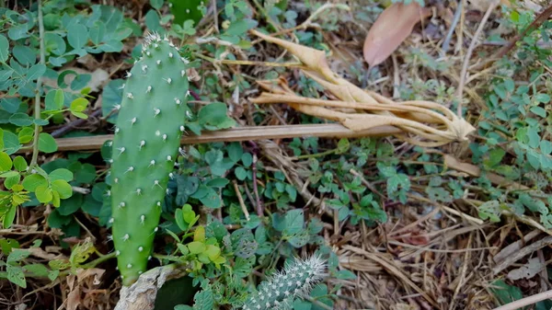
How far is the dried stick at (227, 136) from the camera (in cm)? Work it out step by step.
Edges: (55, 144), (395, 127)
Physical size ≈ 30.4 cm
Apparent size = √((395 - 55)² + (144 - 127)²) = 340 px
Focal length ≈ 470 px
Distance = focal length × physical size / apparent size = 470 × 30.4 / 340 = 42.0 cm
